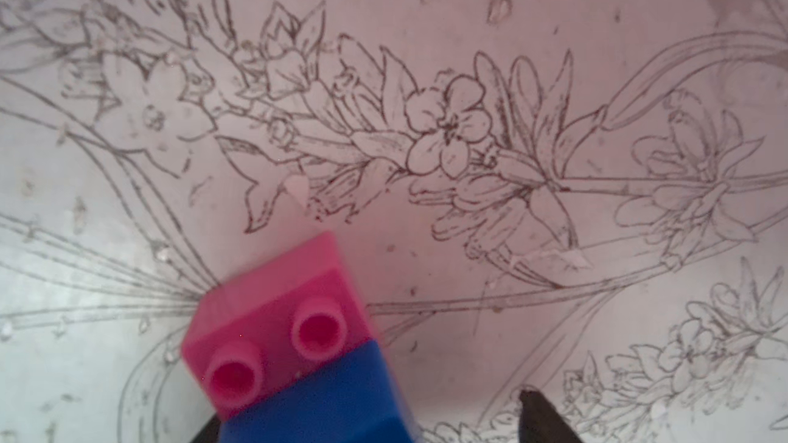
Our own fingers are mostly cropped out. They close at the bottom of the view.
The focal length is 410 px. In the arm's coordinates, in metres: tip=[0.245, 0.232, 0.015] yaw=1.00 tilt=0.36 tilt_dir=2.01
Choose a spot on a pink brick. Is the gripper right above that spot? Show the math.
Pink brick: pixel (291, 307)
Where the gripper would land: (387, 418)
Offset right in the picture ≈ -0.021 m
Offset up in the picture ≈ 0.032 m
Picture right, in the arm's axes = (cos(yaw), sin(yaw)) = (cos(1.00), sin(1.00)) = (0.540, 0.841)
Picture up, in the arm's axes = (-sin(yaw), cos(yaw)) = (-0.841, 0.540)
Move = offset right × picture right + offset up × picture up = -0.021 × (0.540, 0.841) + 0.032 × (-0.841, 0.540) = (-0.038, 0.000) m
New position = tip + move = (0.245, 0.232) + (-0.038, 0.000) = (0.207, 0.232) m
Distance to move = √((-0.038)² + 0.000²) = 0.038 m
Lined up (within 0.02 m)? 0.038 ≥ 0.02, so no
